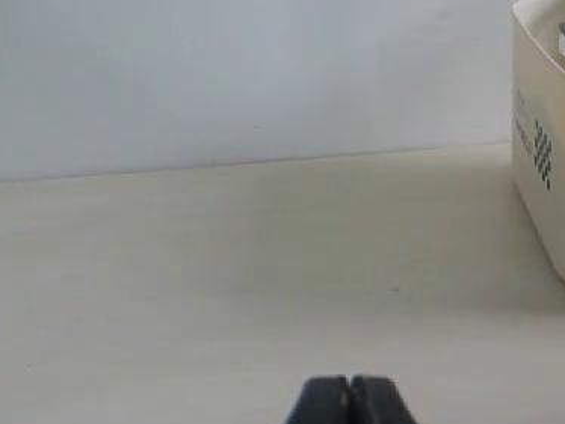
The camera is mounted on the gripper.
What's the distance from my viewpoint to pixel (515, 359) (m)? Number only. 0.42
How much is the distance from pixel (467, 24) to pixel (145, 118) (m)? Number only. 0.29
How far does the camera sit from pixel (467, 24) (m)? Number only. 0.63
